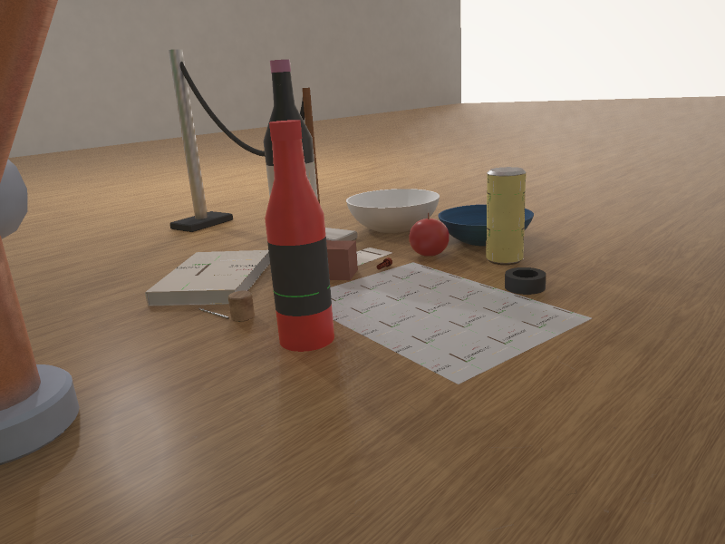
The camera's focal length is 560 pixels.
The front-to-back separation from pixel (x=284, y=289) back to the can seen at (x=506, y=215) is 21 centimetres.
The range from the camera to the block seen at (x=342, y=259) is 78 centimetres.
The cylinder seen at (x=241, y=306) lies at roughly 67 centimetres from the camera.
